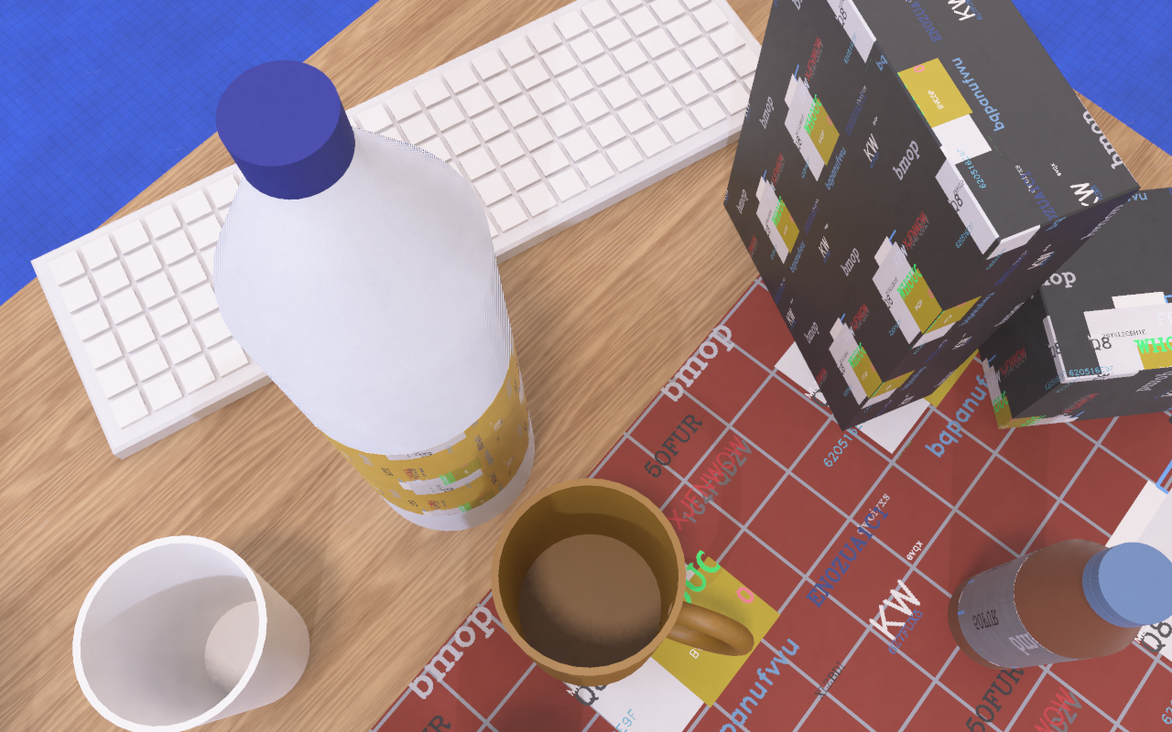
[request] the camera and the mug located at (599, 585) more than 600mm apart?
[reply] No.
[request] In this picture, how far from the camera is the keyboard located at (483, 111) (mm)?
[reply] 585mm.
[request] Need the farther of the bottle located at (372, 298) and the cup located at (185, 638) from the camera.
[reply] The cup.
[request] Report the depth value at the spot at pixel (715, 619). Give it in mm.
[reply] 403mm.
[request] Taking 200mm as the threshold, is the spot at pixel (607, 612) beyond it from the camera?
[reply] Yes.
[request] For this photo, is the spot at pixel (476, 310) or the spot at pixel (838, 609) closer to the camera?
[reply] The spot at pixel (476, 310).
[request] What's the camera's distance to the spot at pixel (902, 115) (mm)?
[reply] 352mm.
